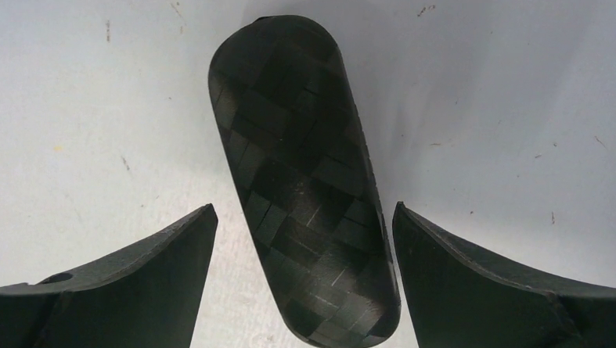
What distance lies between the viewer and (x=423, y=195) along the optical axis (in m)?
0.173

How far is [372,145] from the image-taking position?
17.1cm

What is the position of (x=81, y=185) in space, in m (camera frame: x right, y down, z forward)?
(-0.134, 0.007, 0.197)

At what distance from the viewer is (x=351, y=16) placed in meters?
0.158

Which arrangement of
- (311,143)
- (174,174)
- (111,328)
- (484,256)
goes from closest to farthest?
1. (111,328)
2. (484,256)
3. (311,143)
4. (174,174)

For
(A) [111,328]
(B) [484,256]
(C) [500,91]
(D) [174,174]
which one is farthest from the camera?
(D) [174,174]

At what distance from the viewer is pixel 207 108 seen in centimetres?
17.7

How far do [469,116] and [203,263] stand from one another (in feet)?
0.451

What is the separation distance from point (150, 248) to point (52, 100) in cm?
14.8

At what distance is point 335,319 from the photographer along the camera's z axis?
14.7 cm

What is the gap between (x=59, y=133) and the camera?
19.1 cm

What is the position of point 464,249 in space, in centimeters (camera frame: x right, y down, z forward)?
(4.5, 2.2, 9.6)

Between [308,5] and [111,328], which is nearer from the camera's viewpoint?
[111,328]

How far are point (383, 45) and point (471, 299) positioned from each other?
0.394ft

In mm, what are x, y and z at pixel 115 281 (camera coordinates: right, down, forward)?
(-41, 23, 72)

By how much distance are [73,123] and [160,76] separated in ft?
0.197

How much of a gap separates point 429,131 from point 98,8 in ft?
0.586

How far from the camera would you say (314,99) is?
134 mm

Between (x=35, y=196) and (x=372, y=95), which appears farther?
(x=35, y=196)

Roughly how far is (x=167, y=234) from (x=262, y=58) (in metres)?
0.075

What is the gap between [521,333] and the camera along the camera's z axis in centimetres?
6.2

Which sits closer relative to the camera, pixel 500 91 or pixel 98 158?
pixel 500 91

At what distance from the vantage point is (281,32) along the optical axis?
13.3 cm
